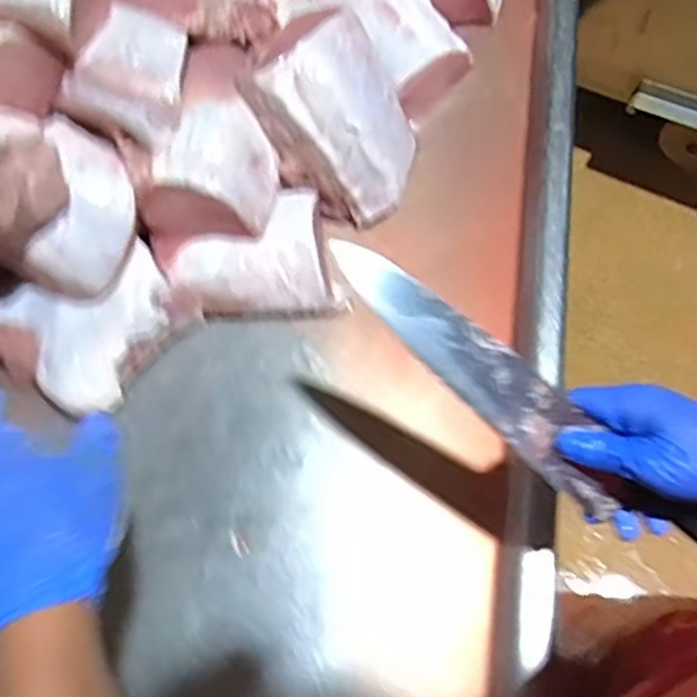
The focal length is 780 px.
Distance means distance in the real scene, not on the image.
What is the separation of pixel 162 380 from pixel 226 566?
18.0 centimetres

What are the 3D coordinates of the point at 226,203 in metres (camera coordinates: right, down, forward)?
(-0.098, -0.123, 0.673)

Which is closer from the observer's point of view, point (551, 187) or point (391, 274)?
point (391, 274)

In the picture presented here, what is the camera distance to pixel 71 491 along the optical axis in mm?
414

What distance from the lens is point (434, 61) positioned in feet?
2.498

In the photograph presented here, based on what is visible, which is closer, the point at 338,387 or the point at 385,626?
the point at 385,626

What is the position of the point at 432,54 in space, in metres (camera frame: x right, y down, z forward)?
(0.086, -0.294, 0.766)

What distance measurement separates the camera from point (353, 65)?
0.698 meters

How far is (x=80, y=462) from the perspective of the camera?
1.407 ft

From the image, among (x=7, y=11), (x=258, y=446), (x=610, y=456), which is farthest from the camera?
(x=258, y=446)

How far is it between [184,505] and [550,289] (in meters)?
0.364

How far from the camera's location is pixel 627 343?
1.575m

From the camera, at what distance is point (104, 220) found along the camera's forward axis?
0.668 meters

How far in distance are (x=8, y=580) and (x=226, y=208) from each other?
37.2cm

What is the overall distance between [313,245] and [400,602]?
315 millimetres

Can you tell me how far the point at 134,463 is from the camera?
0.701m

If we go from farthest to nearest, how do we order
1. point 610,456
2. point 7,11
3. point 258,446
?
point 258,446, point 7,11, point 610,456

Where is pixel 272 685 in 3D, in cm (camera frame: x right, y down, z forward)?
(-5.4, 26.0, 62.2)

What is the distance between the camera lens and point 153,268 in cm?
69.9

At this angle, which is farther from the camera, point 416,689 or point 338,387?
point 338,387

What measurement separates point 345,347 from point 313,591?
0.209 m

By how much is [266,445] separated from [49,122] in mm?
321

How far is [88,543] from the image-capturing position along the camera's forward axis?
0.391m
